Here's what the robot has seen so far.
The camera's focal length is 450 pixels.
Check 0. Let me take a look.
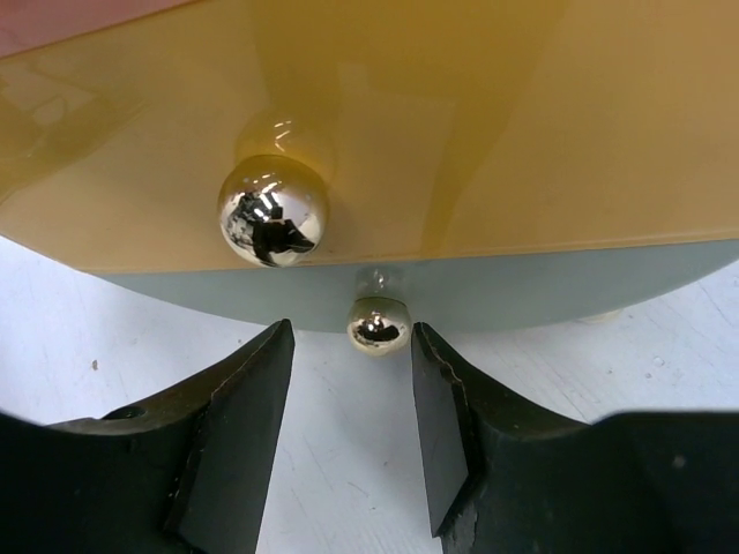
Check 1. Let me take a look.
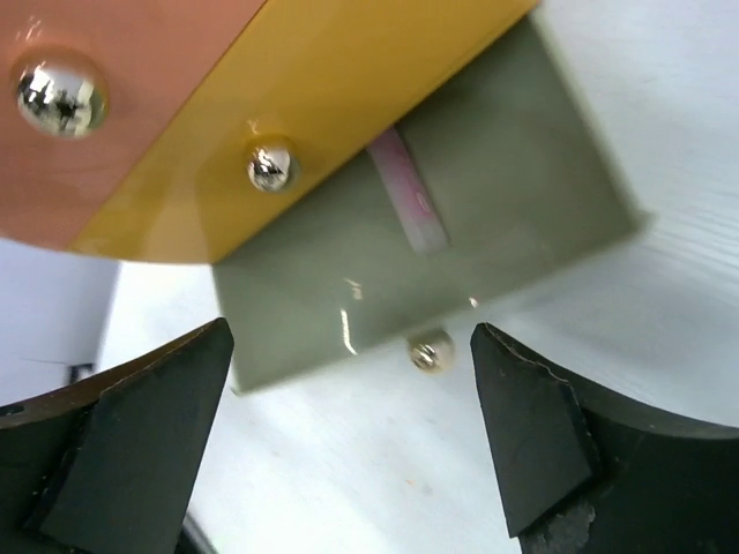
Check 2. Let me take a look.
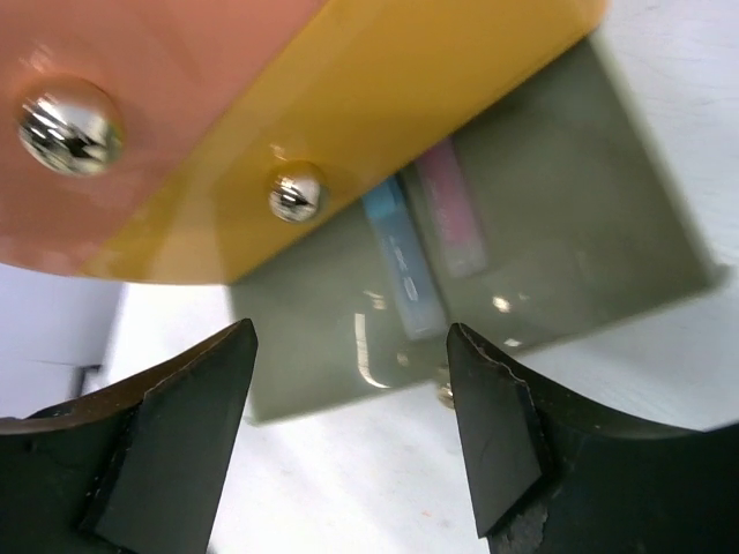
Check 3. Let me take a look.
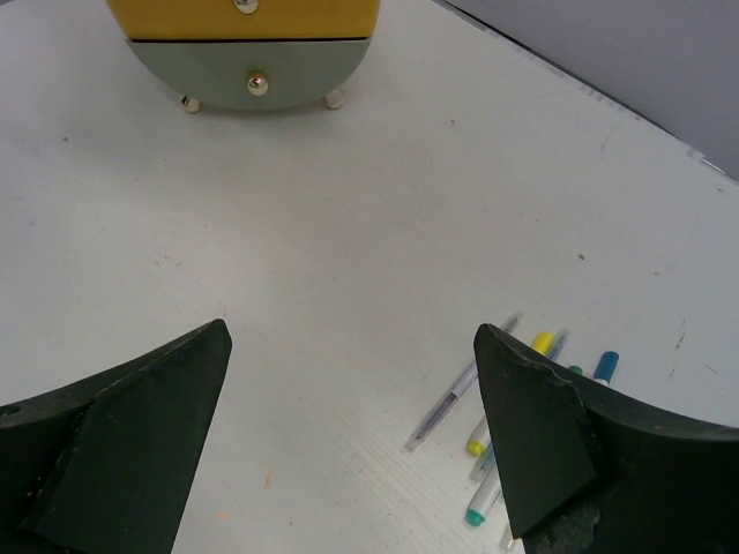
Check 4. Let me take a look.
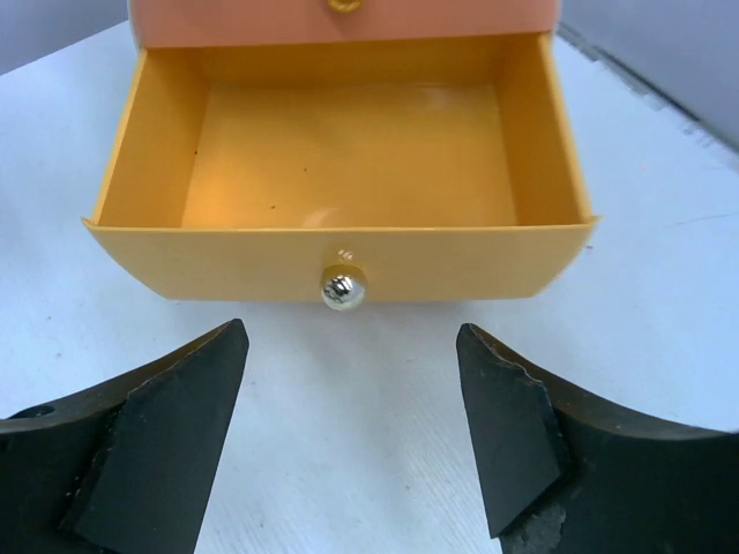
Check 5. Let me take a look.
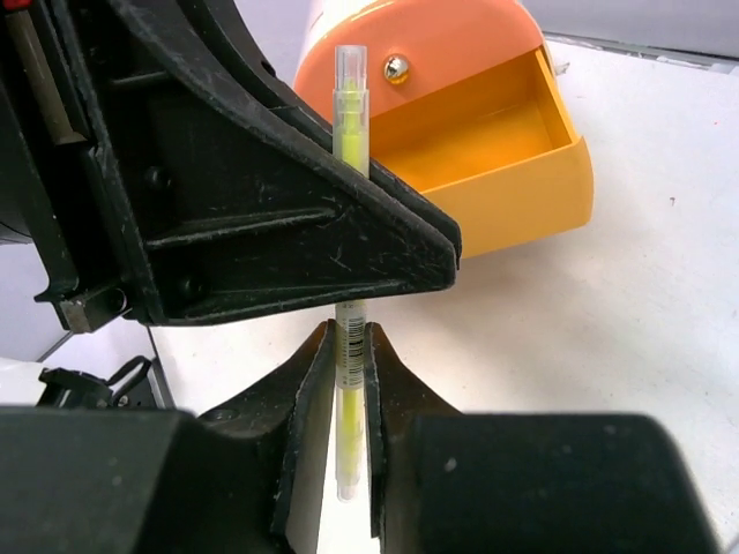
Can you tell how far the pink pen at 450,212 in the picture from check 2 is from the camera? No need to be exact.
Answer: 243 millimetres
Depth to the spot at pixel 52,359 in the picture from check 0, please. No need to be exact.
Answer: 287 millimetres
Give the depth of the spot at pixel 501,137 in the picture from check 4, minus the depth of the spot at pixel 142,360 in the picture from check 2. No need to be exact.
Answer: -222 millimetres
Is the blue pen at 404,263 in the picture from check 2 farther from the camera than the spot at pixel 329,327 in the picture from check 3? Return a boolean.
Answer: False
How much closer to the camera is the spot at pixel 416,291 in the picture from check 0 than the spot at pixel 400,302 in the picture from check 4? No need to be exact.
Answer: 224 millimetres
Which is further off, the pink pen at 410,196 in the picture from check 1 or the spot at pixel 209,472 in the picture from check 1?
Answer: The spot at pixel 209,472 in the picture from check 1
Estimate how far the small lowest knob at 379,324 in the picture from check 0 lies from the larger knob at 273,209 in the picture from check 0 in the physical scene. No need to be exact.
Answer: 67 millimetres
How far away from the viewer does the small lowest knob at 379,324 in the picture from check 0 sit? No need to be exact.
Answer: 142 millimetres
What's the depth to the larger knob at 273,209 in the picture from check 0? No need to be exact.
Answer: 85 millimetres
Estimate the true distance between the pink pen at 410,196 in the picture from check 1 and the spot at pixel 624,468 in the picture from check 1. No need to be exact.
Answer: 208 millimetres
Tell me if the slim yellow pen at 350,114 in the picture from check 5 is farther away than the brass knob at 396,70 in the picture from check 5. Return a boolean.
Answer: False
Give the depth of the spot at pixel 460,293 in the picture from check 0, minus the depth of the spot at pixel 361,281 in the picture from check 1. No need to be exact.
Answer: -165 millimetres
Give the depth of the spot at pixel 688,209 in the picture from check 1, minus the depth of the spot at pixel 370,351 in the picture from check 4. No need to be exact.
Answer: -137 millimetres
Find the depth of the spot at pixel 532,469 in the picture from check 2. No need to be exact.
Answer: 77 millimetres
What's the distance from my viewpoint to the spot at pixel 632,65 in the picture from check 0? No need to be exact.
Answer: 64 millimetres
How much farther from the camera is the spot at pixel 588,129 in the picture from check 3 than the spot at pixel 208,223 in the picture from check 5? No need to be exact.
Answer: 402 millimetres
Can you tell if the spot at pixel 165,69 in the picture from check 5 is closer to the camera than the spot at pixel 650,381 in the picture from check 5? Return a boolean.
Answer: True
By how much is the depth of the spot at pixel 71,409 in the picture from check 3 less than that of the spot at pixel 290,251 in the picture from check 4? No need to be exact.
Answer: 124 millimetres
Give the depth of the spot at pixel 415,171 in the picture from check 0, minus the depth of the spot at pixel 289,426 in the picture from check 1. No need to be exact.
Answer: -278 millimetres
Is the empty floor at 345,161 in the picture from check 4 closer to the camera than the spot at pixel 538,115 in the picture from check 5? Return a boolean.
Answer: True
